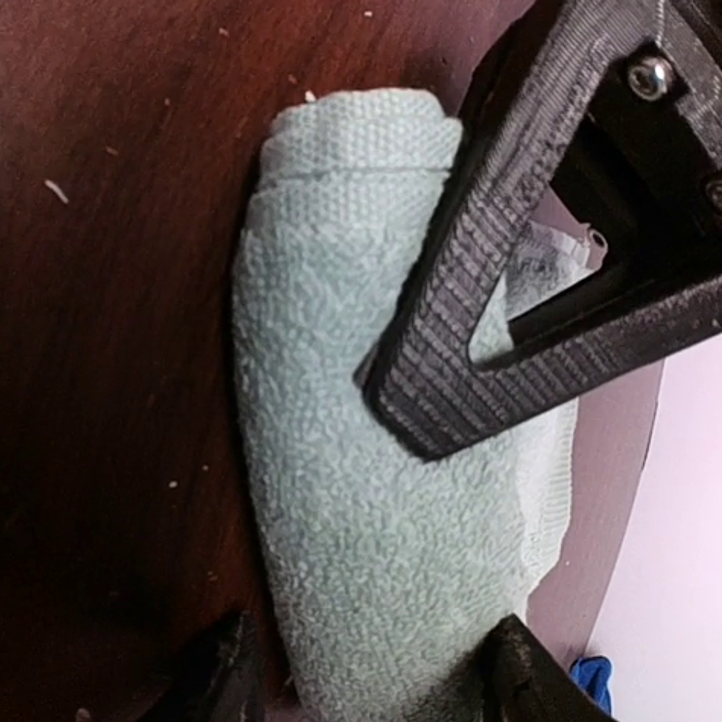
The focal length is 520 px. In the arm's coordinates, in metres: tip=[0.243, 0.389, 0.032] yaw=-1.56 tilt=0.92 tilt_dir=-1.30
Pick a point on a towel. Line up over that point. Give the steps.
Towel: at (399, 555)
Spot straight below the gripper: (373, 637)
Gap right in the picture ≈ -0.004 m
Gap up in the picture ≈ 0.026 m
Picture right, in the arm's axes = (cos(yaw), sin(yaw)) = (cos(-1.56), sin(-1.56)) = (0.011, -1.000)
Picture up, in the arm's axes = (-sin(yaw), cos(yaw)) = (1.000, 0.011)
Move = gap right × picture right + gap up × picture up = -0.004 × (0.011, -1.000) + 0.026 × (1.000, 0.011) = (0.026, 0.004) m
Goal = tip + move = (0.243, 0.389) + (0.026, 0.004) = (0.269, 0.393) m
Distance to move = √(0.026² + 0.004²) = 0.026 m
Lined up already (within 0.02 m)? 0.026 ≥ 0.02, so no
